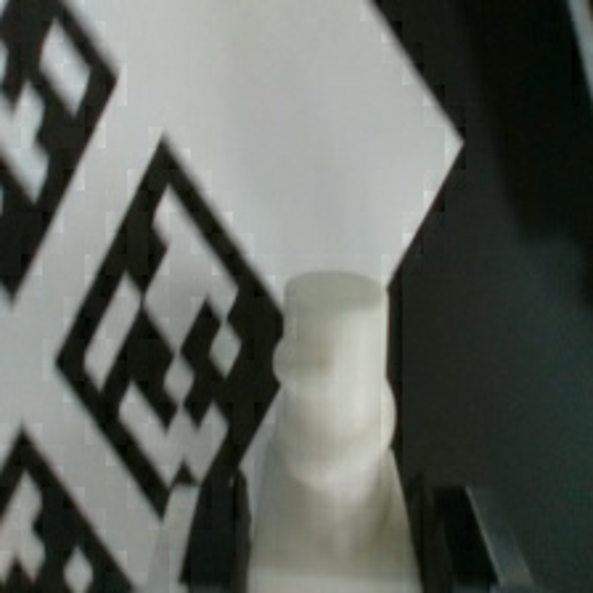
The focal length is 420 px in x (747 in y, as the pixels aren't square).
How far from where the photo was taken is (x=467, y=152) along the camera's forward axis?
0.110 m

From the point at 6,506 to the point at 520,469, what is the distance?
0.142 metres

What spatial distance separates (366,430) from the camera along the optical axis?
0.074 metres

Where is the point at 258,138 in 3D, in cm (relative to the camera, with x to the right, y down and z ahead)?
(-1.1, -2.3, 11.0)

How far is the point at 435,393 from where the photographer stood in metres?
0.114

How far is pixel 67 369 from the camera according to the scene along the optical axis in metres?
0.114

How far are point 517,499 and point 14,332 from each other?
5.49 inches

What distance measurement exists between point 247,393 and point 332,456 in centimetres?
4.6

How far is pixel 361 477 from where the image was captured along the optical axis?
0.074 meters

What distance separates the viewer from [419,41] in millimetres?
109

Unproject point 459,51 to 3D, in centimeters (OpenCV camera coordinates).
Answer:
(4.1, -3.5, 10.9)

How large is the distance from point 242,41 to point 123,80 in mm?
32

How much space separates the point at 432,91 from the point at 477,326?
0.123 ft

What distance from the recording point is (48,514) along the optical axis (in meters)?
0.116

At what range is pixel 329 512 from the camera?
0.240 feet

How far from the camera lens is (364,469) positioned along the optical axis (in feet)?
0.243

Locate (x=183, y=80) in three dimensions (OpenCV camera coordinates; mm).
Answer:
(-30, -31, 109)
